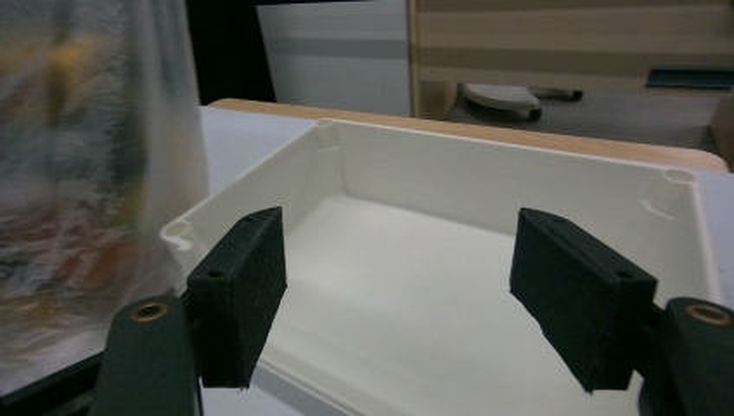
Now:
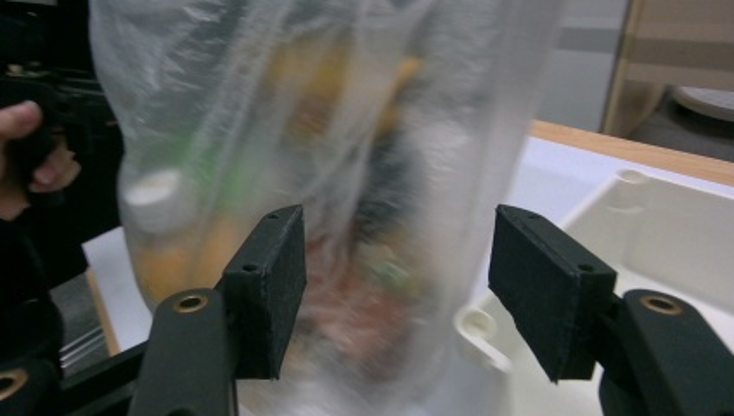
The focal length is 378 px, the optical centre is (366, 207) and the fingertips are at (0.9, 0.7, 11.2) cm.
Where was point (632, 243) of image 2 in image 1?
[344, 175]
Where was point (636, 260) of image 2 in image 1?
[353, 188]
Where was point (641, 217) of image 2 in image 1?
[341, 153]
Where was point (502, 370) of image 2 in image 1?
[184, 250]
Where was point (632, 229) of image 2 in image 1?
[339, 163]
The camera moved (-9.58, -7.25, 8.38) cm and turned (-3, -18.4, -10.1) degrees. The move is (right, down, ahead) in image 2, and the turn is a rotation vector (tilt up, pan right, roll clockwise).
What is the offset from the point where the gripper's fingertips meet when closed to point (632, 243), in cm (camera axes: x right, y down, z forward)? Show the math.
In image 1: (344, 175)
Lens distortion: small
Without the rotation = (344, 175) rotated by (3, 18.4, 10.1) degrees = (476, 161)
Shift in x = 476 − 632 = -156 px
Pixels from centre = 476 − 366 = 110 px
Depth = (focal length × move right − pixels from centre × move ahead) / shift = (378 × (-9.58) − 110 × 8.38) / (-156) = (-3621.24 − 921.8) / (-156) = -4543.04 / (-156) = 29.1 cm
Right of the camera ≈ 20.8 cm
Down from the camera ≈ 2.8 cm
From the fingertips = (right, down, depth) − fingertips = (20.8, 2.8, 29.1) − (0.9, 0.7, 11.2) = (19.9, 2.1, 17.9) cm
Between the fingers? no
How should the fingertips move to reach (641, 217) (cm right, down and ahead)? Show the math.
In image 1: (341, 153)
Lens distortion: small
Without the rotation = (341, 153) rotated by (3, 18.4, 10.1) degrees = (477, 138)
Shift in x = 477 − 641 = -164 px
Pixels from centre = 477 − 366 = 111 px
Depth = (focal length × move right − pixels from centre × move ahead) / shift = (378 × (-9.58) − 111 × 8.38) / (-164) = (-3621.24 − 930.18) / (-164) = -4551.42 / (-164) = 27.8 cm
Right of the camera ≈ 20.5 cm
Down from the camera ≈ 0.7 cm
From the fingertips = (right, down, depth) − fingertips = (20.5, 0.7, 27.8) − (0.9, 0.7, 11.2) = (19.6, 0.0, 16.6) cm
Between the fingers? no
